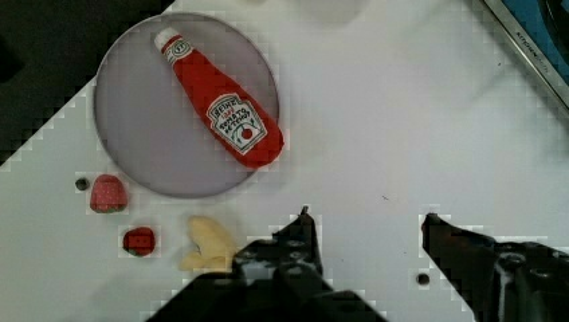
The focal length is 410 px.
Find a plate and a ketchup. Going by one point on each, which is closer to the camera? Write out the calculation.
Plate: at (134, 141), depth ≈ 55.4 cm
Ketchup: at (220, 112), depth ≈ 50.1 cm
Depths: 50.1 < 55.4
Closer to the camera: ketchup
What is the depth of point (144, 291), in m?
0.558
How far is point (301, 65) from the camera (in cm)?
57.5
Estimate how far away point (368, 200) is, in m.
0.570
